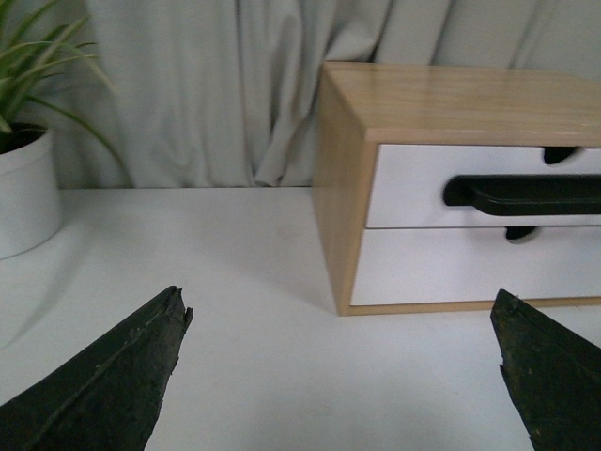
1. What depth does the camera see the spot at pixel (109,129) at, in cm? Digits only.
56.7
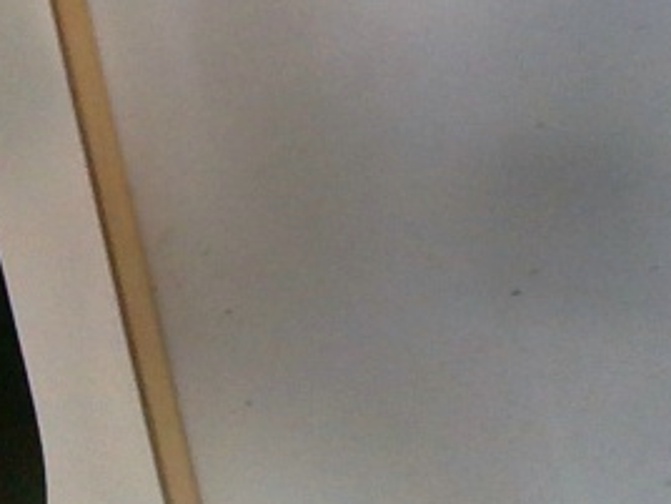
2. What depth does the camera see the spot at pixel (411,502) at, in cm? Digits only.
25.3
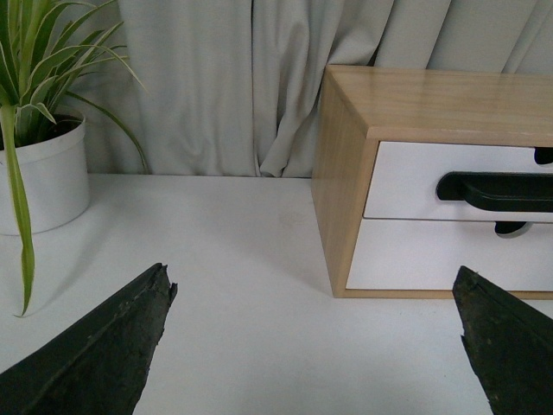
3. What depth does the camera see the spot at pixel (378,327) at, in cm? Digits only.
38.1
